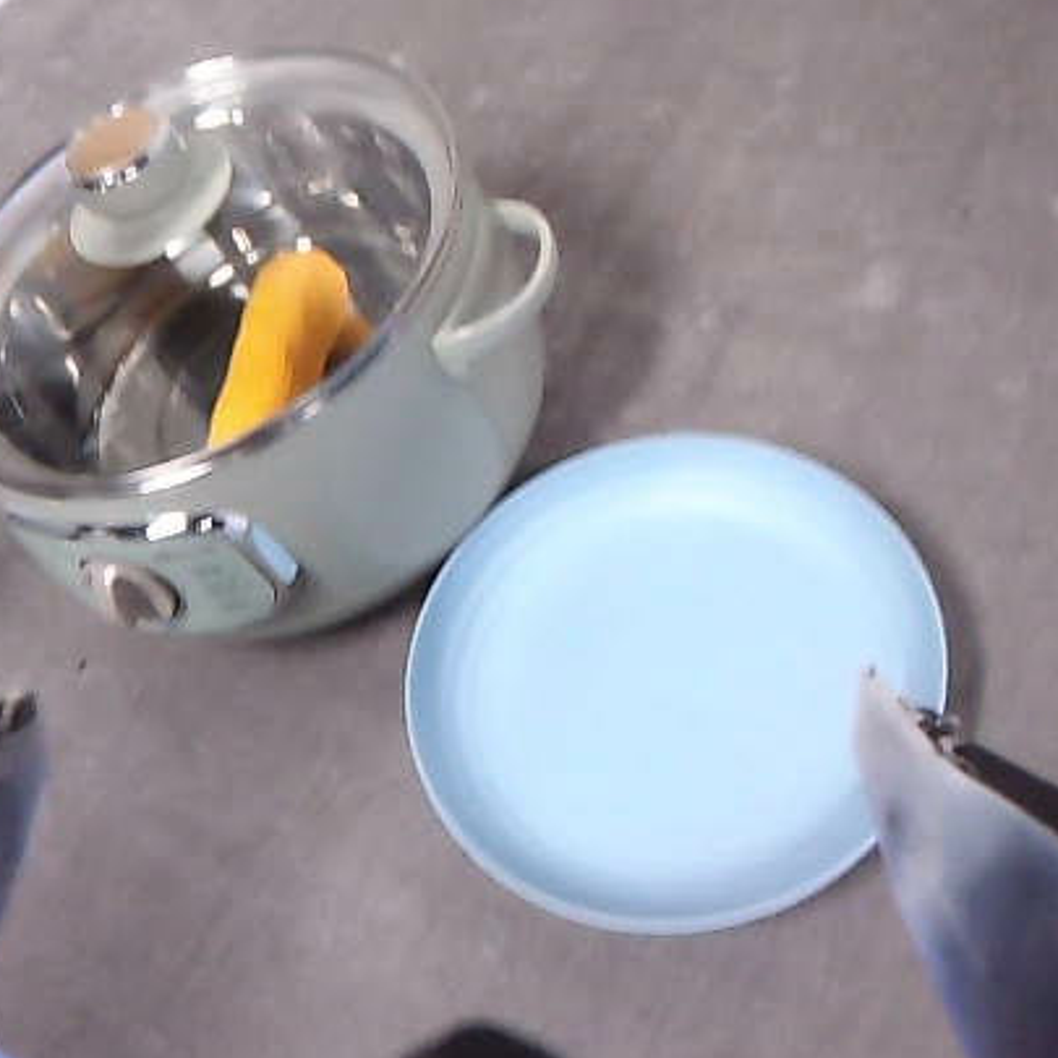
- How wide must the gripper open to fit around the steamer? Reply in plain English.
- The width across the steamer works out to 22.9 cm.
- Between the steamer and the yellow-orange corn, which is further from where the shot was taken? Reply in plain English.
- For the yellow-orange corn versus the steamer, the deeper object is the yellow-orange corn.
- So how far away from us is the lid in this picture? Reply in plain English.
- In this image, the depth of the lid is roughly 53.5 cm.
